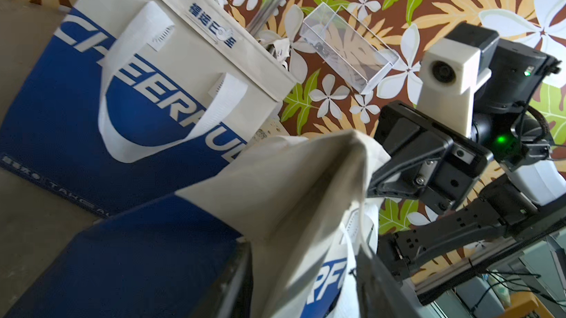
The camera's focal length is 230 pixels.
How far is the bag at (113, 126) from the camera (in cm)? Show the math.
True size ≈ 26.7 cm
Endpoints: (59, 195), (214, 1)
Size in the image = sqrt((214 - 59)^2 + (195 - 1)^2) = 248 px
Distance from the camera = focal length * true size / size in the image = 230 * 26.7 / 248 = 24.8 cm
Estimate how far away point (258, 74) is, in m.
0.25
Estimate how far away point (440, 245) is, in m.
0.45
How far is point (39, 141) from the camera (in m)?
0.24
